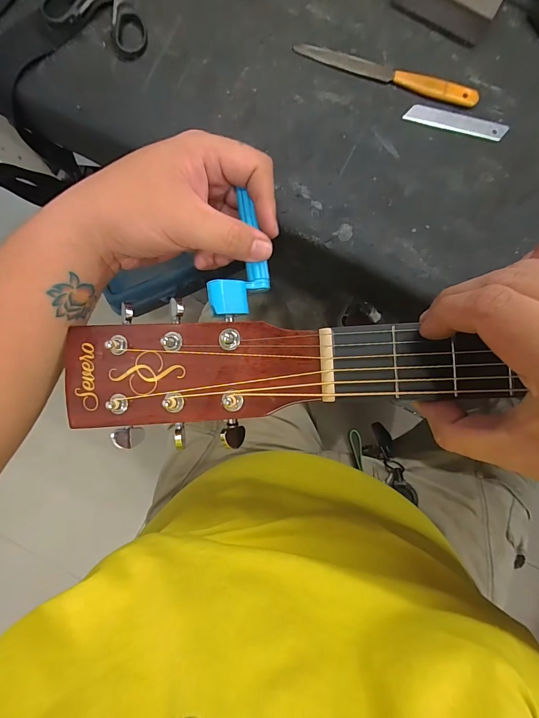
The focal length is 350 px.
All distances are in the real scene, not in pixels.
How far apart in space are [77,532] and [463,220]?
3.921 ft

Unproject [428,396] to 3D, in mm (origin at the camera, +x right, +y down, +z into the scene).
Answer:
(93, 22, 208)

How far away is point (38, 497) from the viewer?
38.31 inches

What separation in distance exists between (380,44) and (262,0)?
0.419ft

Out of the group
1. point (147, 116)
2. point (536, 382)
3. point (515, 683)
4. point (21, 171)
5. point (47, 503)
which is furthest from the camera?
point (47, 503)

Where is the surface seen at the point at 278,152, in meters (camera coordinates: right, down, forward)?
(0.009, -0.196, 0.334)

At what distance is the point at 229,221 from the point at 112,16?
0.284m

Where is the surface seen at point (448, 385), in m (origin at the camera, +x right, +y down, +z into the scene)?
(0.104, 0.015, 0.205)

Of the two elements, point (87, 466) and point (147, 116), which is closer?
point (147, 116)

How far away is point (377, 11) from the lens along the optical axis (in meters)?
0.361

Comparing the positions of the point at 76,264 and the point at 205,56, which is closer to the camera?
the point at 76,264

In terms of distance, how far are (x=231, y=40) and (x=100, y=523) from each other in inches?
46.32

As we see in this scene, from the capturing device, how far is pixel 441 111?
1.159 feet

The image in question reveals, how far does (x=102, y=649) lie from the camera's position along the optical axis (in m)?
0.170

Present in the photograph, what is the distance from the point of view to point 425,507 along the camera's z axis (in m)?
0.468

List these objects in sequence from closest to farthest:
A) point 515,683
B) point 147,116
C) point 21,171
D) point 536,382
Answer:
1. point 536,382
2. point 515,683
3. point 147,116
4. point 21,171

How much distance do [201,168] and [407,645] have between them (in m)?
0.305

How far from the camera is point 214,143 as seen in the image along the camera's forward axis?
8.80 inches

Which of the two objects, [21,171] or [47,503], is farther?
[47,503]

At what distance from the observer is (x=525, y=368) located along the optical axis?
14.3 centimetres

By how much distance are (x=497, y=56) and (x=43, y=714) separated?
0.602 metres

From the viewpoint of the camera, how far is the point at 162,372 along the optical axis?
232 millimetres

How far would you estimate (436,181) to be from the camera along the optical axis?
34.5 centimetres
